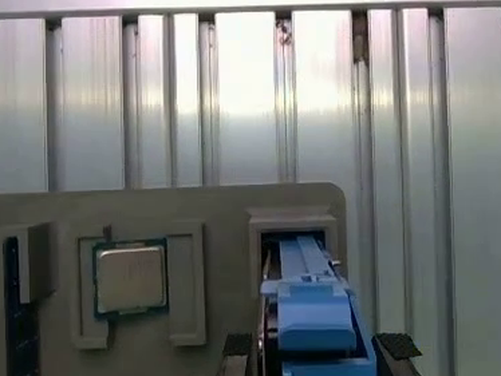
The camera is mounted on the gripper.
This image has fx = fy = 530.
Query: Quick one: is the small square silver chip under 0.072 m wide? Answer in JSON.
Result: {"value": true}
